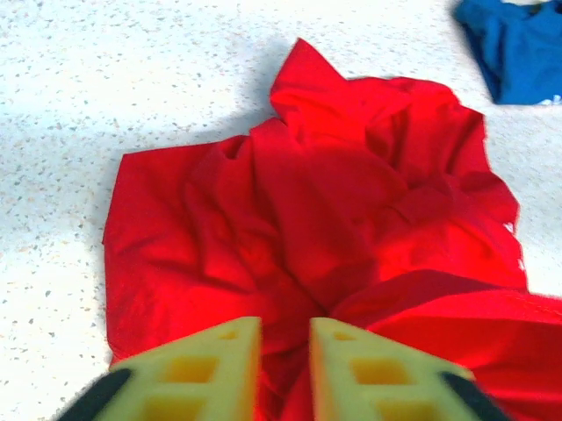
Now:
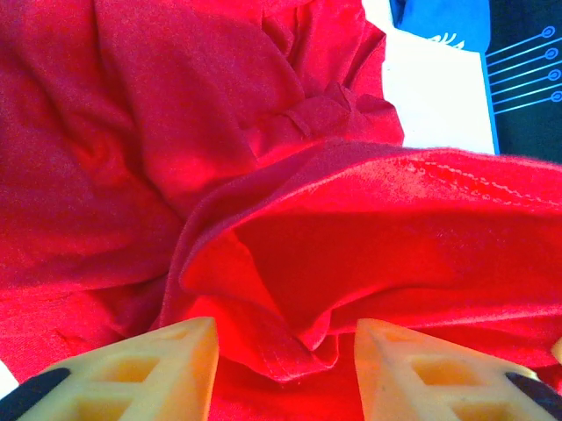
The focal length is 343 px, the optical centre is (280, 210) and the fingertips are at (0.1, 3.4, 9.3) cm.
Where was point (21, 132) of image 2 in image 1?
[212, 246]
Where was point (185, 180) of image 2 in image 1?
[315, 270]
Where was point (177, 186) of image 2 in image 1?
[309, 275]
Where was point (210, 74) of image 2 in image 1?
[329, 191]
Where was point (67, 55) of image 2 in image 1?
[238, 195]
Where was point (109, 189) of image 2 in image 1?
[263, 279]
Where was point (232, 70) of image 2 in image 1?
[344, 182]
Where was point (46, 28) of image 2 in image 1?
[227, 181]
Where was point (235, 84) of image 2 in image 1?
[348, 191]
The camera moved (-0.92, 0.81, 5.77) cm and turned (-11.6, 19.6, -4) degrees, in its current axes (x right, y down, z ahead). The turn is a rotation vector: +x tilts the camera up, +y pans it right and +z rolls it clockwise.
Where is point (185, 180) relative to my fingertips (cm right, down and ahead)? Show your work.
Match in image 1: (315, 270)
Lens distortion: small
Without the rotation = (315, 270) rotated by (11.6, -19.6, 4) degrees = (194, 198)
Disparity in y = 198 − 180 = 18 px
Pixels from centre = 198 − 210 = -12 px
Depth = (focal length × move down − pixels from centre × move ahead) / disparity = (343 × 0.81 − (-12) × 5.77) / 18 = (277.83 − (-69.24)) / 18 = 347.07 / 18 = 19.3 cm
Right of the camera = (x − centre x) × depth / focal length = (185 − 280) × 19.3 / 343 = -5.3 cm
Down from the camera = (y − centre y) × depth / focal length = (180 − 210) × 19.3 / 343 = -1.7 cm
Offset = (right, down, depth) − fingertips = (-5.3, -1.7, 19.3) − (0.1, 3.4, 9.3) = (-5.4, -5.1, 10.0) cm
Would the fingertips close on that exact spot? no
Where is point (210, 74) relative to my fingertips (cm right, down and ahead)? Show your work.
Match in image 1: (329, 191)
Lens distortion: small
Without the rotation = (329, 191) rotated by (11.6, -19.6, 4) degrees = (214, 118)
Disparity in y = 118 − 74 = 44 px
Pixels from centre = 118 − 210 = -92 px
Depth = (focal length × move down − pixels from centre × move ahead) / disparity = (343 × 0.81 − (-92) × 5.77) / 44 = (277.83 − (-530.84)) / 44 = 808.67 / 44 = 18.4 cm
Right of the camera = (x − centre x) × depth / focal length = (210 − 280) × 18.4 / 343 = -3.8 cm
Down from the camera = (y − centre y) × depth / focal length = (74 − 210) × 18.4 / 343 = -7.3 cm
Offset = (right, down, depth) − fingertips = (-3.8, -7.3, 18.4) − (0.1, 3.4, 9.3) = (-3.9, -10.7, 9.1) cm
Would the fingertips close on that exact spot? no
